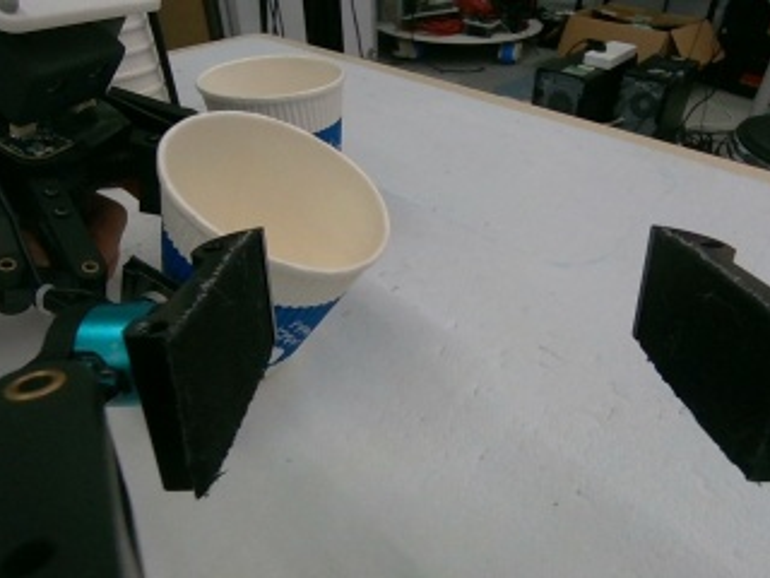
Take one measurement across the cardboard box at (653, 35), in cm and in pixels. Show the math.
Actual span: about 72.0 cm
Edge pixels: (565, 27), (719, 41)
Span in pixels = sqrt((719 - 565)^2 + (41 - 27)^2) = 155 px
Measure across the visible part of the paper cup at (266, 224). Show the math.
Actual span: about 7.6 cm
Edge pixels: (165, 135), (342, 291)
Span in pixels = sqrt((342 - 165)^2 + (291 - 135)^2) = 236 px
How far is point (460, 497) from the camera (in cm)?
19.1
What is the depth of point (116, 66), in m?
0.20
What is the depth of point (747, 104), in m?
2.35
